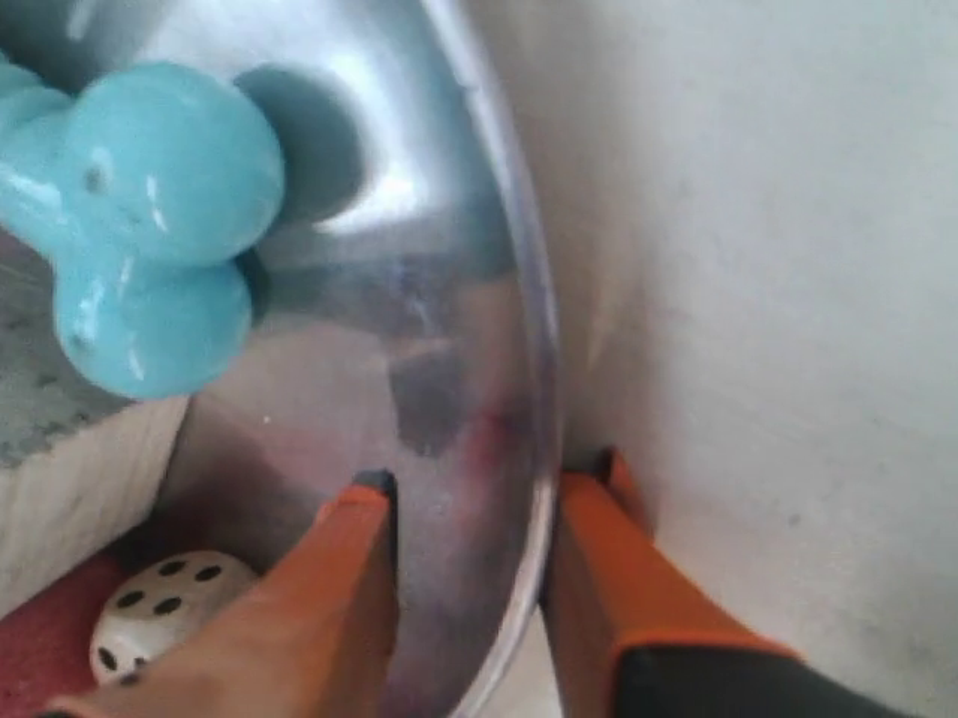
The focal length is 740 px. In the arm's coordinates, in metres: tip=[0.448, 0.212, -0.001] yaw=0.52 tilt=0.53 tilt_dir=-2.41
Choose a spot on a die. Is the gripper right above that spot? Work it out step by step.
Die: pixel (157, 623)
Spot straight below the gripper: (473, 526)
Offset right in the picture: about -0.053 m
Offset up in the picture: about -0.027 m
Picture right, in the arm's axes = (cos(yaw), sin(yaw)) = (cos(0.52), sin(0.52)) = (0.868, 0.497)
Picture up, in the arm's axes = (-sin(yaw), cos(yaw)) = (-0.497, 0.868)
Move = offset right * picture right + offset up * picture up = -0.053 * (0.868, 0.497) + (-0.027) * (-0.497, 0.868) = (-0.033, -0.050) m
Target = tip + move = (0.448, 0.212) + (-0.033, -0.050) = (0.415, 0.162) m
Distance to move = sqrt((-0.033)^2 + (-0.050)^2) = 0.060 m
Lined up (within 0.02 m)? 0.060 >= 0.02, so no
